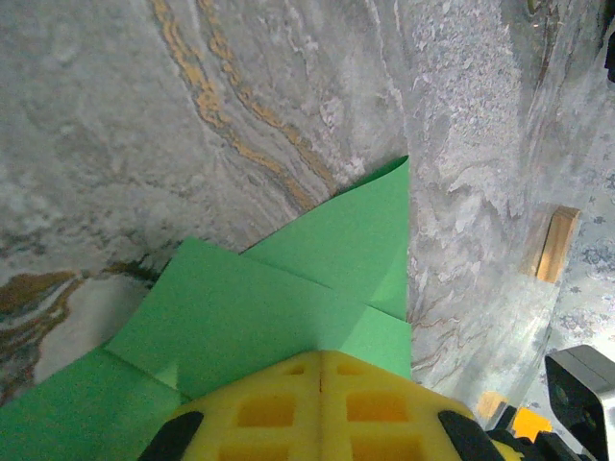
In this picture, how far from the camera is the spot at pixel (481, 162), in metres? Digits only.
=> 0.145
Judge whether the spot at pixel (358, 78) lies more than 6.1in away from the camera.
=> No
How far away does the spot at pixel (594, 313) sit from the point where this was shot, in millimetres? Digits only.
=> 578
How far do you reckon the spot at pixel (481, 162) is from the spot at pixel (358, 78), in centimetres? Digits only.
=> 8.9
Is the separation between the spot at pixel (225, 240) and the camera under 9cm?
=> Yes
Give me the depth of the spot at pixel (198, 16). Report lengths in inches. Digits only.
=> 1.9
